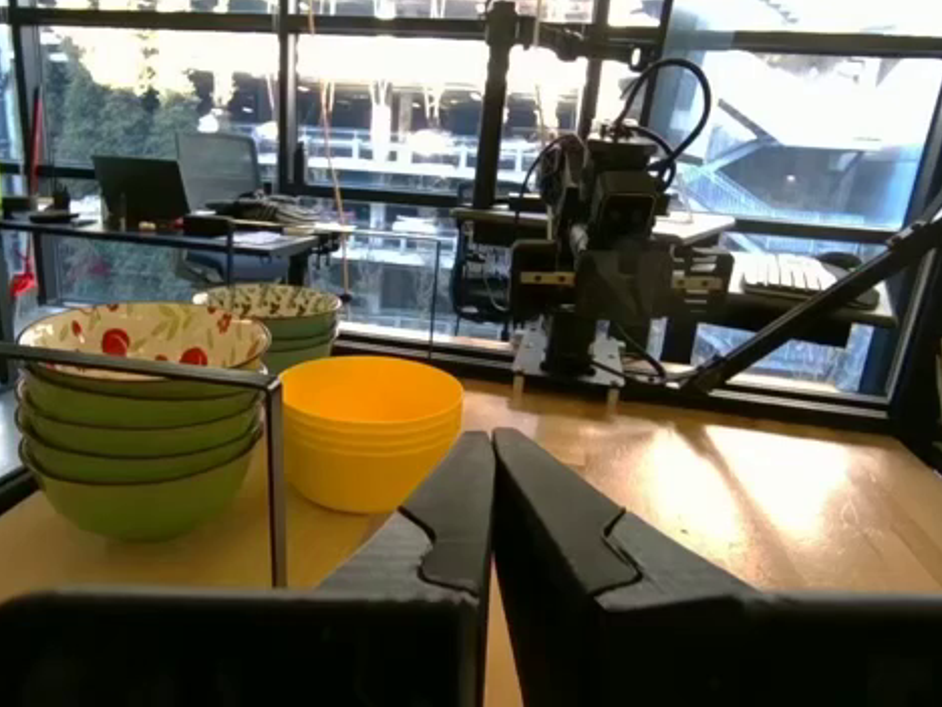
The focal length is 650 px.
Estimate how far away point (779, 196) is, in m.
2.793
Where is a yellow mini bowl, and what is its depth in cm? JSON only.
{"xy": [347, 393], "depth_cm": 45.2}
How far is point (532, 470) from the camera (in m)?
0.087
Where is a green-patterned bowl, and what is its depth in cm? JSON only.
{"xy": [75, 405], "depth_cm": 29.2}
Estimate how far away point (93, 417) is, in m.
0.293
